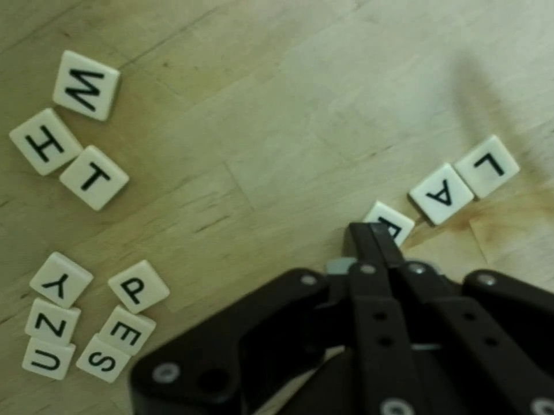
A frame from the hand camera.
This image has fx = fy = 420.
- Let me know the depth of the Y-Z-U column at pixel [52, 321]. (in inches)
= 7.2
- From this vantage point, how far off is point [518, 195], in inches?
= 6.6
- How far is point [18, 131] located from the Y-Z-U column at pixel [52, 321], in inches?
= 3.2
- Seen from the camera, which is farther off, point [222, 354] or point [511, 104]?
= point [511, 104]
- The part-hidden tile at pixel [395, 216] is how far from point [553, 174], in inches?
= 2.5
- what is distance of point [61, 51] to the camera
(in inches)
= 5.9
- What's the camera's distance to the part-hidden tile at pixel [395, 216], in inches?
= 6.6
